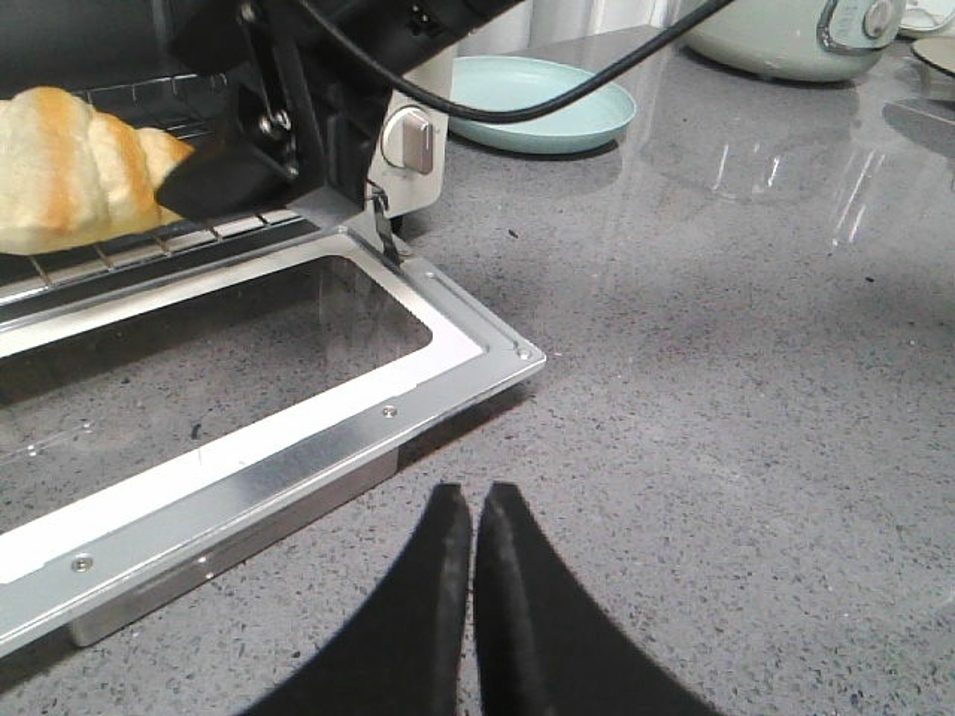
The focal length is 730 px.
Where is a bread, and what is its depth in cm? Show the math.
Location: (67, 163)
Edges: (96, 109), (96, 242)
Size in the image = 242 − 109 = 133 px
Real size ≈ 5.4 cm
Distance = focal length × real size / size in the image = 730 × 5.4 / 133 = 29.6 cm
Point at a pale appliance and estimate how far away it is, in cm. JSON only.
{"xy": [776, 33], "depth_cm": 77.8}
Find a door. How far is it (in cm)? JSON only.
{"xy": [299, 433], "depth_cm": 29.1}
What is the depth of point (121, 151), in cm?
29.6
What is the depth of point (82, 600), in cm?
22.8
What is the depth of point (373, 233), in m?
0.410
